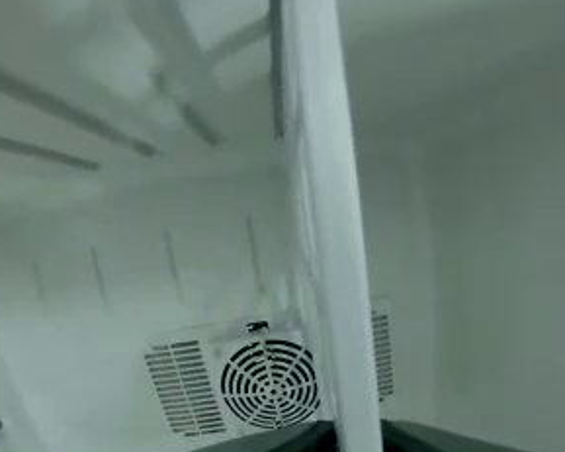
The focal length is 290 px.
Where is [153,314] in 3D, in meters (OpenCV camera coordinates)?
(-0.093, 0.059, 0.202)

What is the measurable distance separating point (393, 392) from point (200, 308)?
0.535 feet

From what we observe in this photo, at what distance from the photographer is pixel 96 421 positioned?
0.669ft

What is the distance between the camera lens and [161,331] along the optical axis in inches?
7.96

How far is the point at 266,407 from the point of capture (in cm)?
19.5

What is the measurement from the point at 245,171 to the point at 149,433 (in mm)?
217

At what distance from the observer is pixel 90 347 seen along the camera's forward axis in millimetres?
205

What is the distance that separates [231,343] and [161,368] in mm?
60

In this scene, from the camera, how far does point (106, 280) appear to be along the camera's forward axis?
0.669 ft

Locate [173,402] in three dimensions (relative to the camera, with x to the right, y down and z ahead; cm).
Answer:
(-9.0, 13.0, 20.1)

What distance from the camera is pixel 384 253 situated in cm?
20.0

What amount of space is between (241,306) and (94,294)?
111 mm

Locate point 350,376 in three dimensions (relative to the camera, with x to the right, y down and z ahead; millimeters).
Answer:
(14, 33, 58)

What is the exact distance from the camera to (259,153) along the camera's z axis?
199 mm

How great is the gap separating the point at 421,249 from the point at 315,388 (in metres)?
0.13

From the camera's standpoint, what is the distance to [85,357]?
0.20m

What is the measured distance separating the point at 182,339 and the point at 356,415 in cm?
17.1

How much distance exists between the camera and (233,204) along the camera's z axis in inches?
7.93
